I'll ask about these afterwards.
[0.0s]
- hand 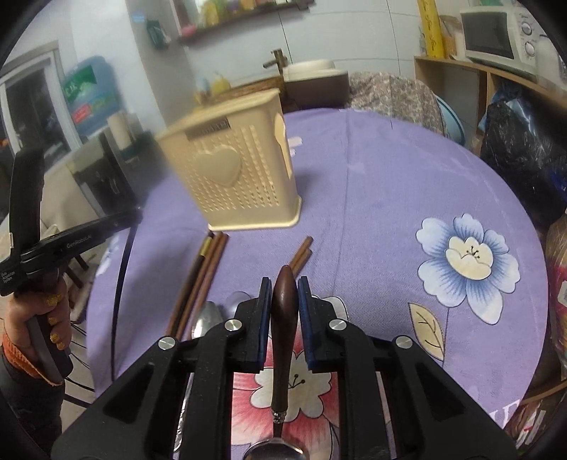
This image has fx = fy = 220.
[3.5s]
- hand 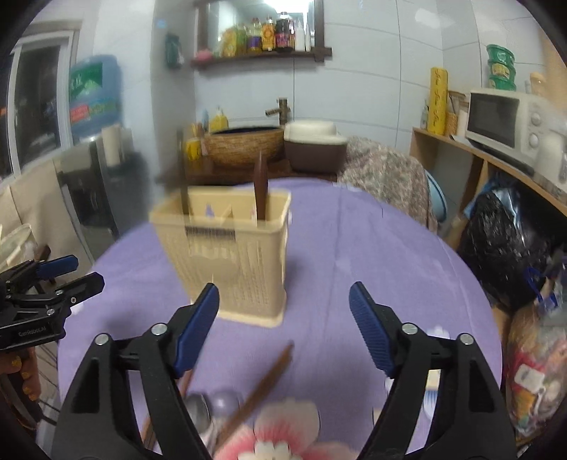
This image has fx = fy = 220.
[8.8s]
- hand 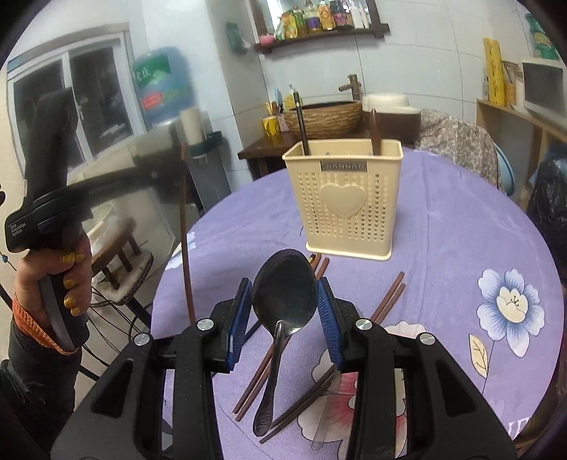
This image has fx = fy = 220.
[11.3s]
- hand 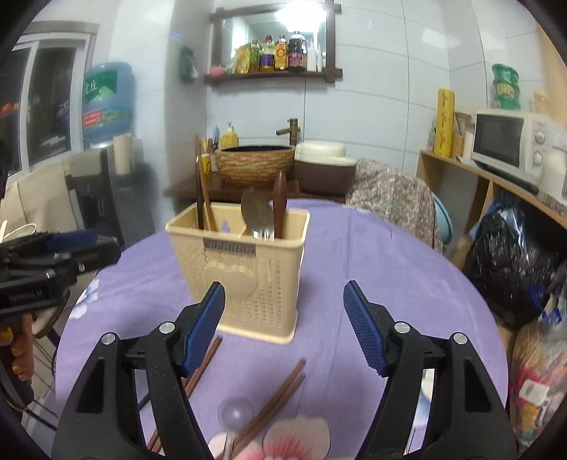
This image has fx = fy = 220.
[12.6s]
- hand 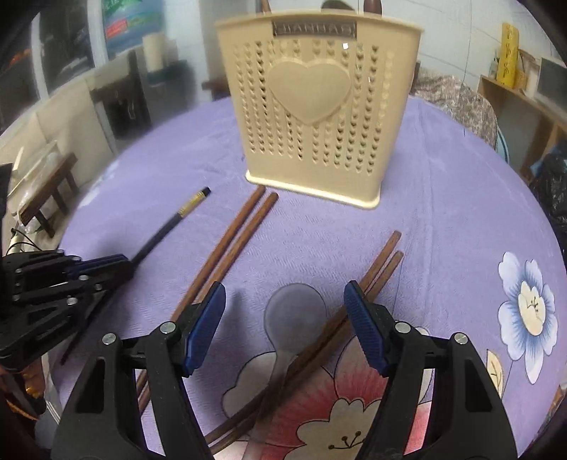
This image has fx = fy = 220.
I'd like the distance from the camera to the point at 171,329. 7.1 cm.
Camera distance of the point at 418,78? 53.4 cm.
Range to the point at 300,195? 19.4 cm.
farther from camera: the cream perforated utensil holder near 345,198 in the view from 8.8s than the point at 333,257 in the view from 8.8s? Nope.
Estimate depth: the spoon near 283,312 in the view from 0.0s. 10.0 cm.
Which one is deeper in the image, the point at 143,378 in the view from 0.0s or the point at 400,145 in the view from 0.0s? The point at 400,145 in the view from 0.0s.
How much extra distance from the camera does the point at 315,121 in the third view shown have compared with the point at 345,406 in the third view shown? 63.8 cm.
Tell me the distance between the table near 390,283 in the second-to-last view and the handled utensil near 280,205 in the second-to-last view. 25.0 cm.
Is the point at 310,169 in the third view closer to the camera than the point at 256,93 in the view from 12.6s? Nope.
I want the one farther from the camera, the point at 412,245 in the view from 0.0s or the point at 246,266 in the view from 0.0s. The point at 246,266 in the view from 0.0s.
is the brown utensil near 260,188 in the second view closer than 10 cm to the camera Nope.
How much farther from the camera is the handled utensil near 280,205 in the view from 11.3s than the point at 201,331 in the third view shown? 15.1 cm.
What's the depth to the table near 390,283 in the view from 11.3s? 33.7 cm.
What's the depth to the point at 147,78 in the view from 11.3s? 68.1 cm.
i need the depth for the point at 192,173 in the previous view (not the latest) 109.5 cm.
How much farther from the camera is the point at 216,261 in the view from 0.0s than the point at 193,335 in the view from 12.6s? 17.8 cm.
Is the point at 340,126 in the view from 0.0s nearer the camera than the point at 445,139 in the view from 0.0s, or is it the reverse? The point at 445,139 in the view from 0.0s.
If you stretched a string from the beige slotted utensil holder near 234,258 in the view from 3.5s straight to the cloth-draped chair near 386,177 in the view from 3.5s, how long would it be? 68.3 cm.
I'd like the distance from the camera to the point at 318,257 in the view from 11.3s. 41.1 cm.
